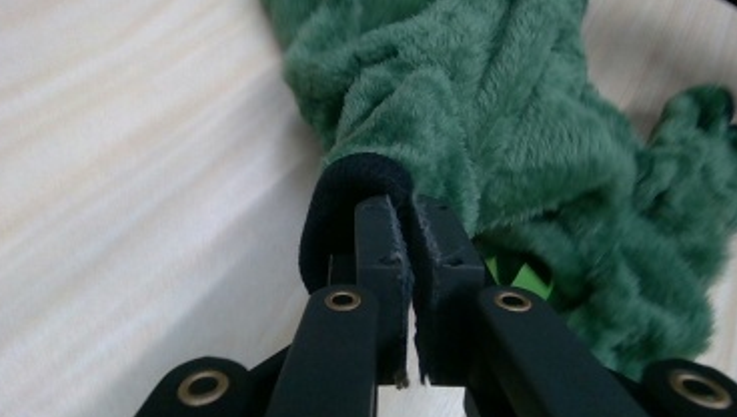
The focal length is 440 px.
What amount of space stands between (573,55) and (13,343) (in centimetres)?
20.5

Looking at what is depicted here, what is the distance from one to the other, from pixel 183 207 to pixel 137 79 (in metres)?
0.067

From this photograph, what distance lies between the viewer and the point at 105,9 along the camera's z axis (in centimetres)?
19.9

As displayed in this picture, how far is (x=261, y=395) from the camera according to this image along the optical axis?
0.060m

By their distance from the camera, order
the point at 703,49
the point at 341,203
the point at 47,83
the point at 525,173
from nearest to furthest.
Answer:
the point at 341,203, the point at 525,173, the point at 47,83, the point at 703,49

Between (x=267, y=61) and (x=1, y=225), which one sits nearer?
(x=1, y=225)

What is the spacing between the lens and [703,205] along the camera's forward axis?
0.182 meters

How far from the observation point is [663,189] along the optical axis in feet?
0.580

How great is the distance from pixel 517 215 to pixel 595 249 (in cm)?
4.0

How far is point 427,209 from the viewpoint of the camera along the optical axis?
0.298ft

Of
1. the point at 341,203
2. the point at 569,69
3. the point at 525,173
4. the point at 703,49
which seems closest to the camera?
the point at 341,203

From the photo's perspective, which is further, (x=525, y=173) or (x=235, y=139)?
(x=235, y=139)

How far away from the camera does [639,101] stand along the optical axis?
259mm

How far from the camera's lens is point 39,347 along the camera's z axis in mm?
131

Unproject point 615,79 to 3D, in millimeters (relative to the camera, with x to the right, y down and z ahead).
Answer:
(150, -79, 264)

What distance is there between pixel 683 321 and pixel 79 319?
20.0cm

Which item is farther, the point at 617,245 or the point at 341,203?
the point at 617,245

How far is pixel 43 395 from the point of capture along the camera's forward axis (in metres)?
0.126

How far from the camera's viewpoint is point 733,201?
192 mm

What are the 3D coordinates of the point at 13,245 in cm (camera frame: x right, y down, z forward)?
(-11.9, 1.2, 14.3)

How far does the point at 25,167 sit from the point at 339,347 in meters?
0.158

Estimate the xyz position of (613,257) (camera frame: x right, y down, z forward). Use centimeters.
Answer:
(8.4, 1.7, 15.0)

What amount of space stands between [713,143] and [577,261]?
0.121 metres
